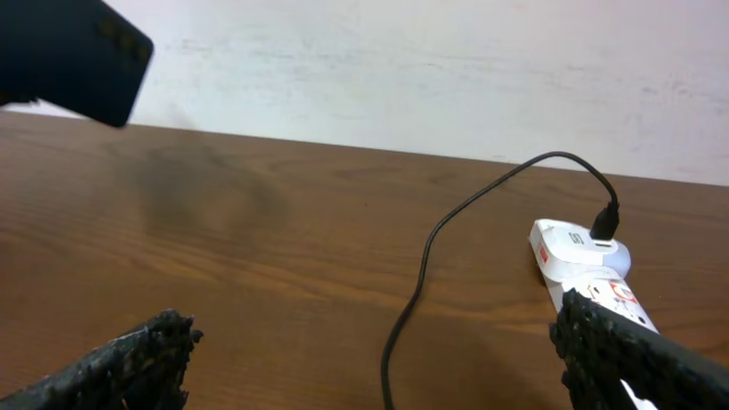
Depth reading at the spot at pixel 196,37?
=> 58.4 centimeters
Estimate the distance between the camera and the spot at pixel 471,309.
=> 32.4 centimeters
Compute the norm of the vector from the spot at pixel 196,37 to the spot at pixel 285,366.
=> 53.7 centimeters
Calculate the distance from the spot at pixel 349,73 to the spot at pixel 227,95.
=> 21.7 centimeters
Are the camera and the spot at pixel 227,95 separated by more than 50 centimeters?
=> Yes
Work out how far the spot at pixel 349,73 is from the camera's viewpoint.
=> 55.8 centimeters
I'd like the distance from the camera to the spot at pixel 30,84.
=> 20.9 centimeters
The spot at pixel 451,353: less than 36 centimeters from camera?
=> Yes
